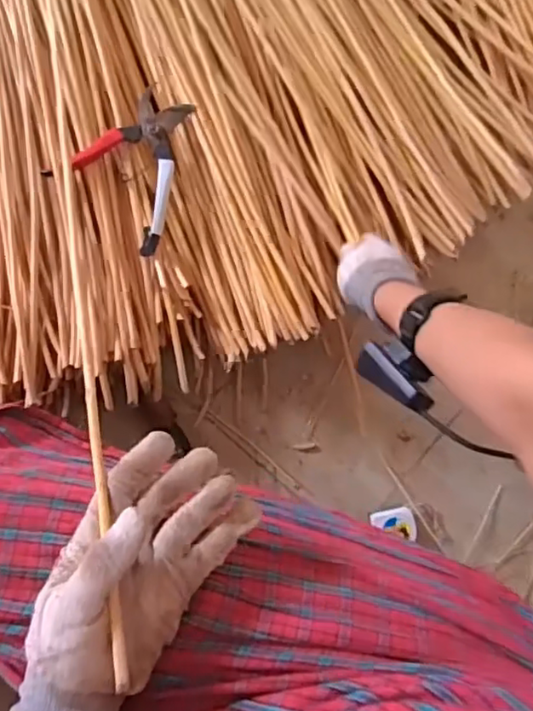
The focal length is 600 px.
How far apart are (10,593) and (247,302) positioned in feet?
1.297

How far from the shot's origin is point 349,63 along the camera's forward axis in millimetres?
724

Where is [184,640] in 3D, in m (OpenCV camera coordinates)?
(-0.055, 0.184, 0.402)

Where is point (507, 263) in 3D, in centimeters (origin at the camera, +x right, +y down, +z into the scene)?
(33.0, -12.9, 84.4)

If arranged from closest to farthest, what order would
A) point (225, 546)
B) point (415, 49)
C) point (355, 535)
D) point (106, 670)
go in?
point (106, 670)
point (225, 546)
point (355, 535)
point (415, 49)

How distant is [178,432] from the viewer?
0.752m

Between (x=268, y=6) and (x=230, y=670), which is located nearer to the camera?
(x=230, y=670)

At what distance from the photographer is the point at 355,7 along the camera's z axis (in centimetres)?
72.1

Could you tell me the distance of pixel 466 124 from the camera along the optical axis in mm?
751

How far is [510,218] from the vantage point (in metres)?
0.844

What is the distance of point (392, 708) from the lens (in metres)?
0.359

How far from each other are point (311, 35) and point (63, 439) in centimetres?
55.6

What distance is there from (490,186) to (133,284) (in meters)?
0.459

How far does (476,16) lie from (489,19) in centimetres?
1.7

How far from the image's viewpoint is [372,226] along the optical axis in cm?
73.1

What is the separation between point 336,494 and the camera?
2.615ft

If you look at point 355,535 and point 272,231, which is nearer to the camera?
point 355,535

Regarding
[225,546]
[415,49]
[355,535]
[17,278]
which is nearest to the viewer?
[225,546]

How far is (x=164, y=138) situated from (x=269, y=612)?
1.649ft

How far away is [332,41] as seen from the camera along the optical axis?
0.721 m

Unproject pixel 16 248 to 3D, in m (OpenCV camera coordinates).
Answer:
(-0.288, -0.124, 0.669)

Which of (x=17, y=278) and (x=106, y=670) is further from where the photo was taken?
(x=17, y=278)

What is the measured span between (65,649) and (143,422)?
1.319ft
